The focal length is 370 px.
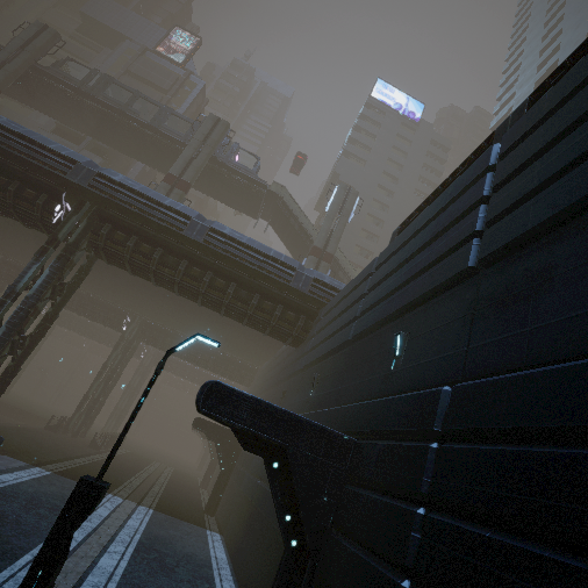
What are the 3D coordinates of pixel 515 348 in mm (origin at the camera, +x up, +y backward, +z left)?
(-776, -5148, -3163)

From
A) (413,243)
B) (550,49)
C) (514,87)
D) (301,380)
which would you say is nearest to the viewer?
(413,243)

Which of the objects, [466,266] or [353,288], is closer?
[466,266]

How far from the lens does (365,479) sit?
7085mm

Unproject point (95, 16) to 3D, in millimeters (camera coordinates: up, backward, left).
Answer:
(40744, -57500, 29058)

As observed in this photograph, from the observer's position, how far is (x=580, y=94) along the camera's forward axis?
6.11 m

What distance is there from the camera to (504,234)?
20.8 feet

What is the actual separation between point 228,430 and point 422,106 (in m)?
66.3

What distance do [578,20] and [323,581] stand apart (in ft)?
178

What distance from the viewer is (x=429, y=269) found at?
29.4 ft

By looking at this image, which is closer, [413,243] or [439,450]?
[439,450]

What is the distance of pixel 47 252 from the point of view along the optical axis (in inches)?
711

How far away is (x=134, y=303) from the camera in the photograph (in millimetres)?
33968

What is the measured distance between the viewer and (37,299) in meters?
17.3

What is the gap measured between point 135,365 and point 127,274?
151 feet

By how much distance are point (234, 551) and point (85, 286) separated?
2827 centimetres

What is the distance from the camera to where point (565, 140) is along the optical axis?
19.5ft

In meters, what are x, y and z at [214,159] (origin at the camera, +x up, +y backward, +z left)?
(12.81, -36.48, 7.55)

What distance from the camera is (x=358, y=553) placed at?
6129 mm

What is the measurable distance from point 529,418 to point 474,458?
93cm

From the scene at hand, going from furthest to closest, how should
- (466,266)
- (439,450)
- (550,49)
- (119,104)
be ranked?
(550,49) > (119,104) > (466,266) > (439,450)

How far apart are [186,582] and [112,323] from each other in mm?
30169
